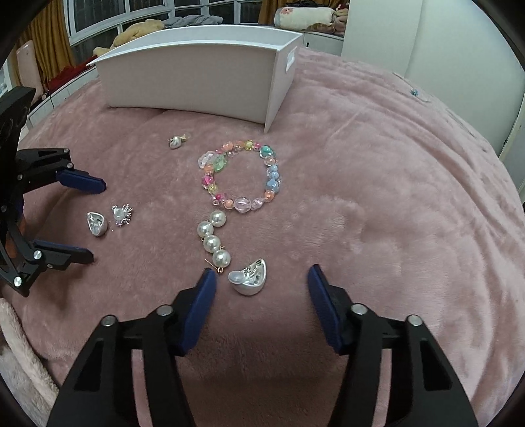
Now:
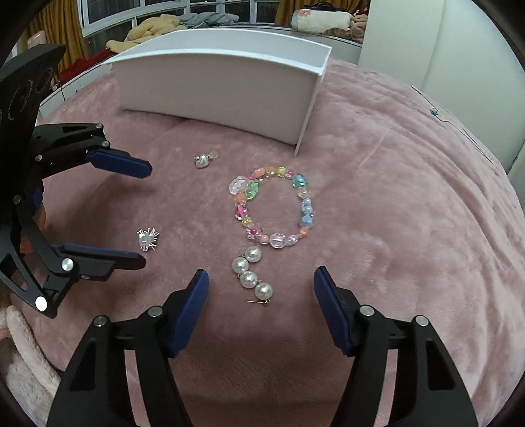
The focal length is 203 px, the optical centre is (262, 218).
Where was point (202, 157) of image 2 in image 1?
[175, 138]
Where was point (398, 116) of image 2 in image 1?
[375, 95]
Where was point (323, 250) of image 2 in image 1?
[291, 214]
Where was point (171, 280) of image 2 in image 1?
[141, 248]
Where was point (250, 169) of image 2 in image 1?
[220, 145]
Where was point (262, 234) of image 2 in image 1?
[227, 199]
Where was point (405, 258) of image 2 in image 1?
[383, 219]
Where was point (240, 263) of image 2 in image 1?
[204, 227]
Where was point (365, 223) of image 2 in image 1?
[336, 187]
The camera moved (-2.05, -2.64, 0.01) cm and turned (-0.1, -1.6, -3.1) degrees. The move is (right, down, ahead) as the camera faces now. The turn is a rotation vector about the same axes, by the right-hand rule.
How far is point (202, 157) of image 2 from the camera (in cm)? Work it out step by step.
Same point in image 1: (175, 138)
Lens distortion: too large to triangulate
Depth by eye ≈ 18.4 cm
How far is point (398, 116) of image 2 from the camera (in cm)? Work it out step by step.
Same point in image 1: (375, 95)
Lens distortion: too large to triangulate
Depth by eye ≈ 26.7 cm
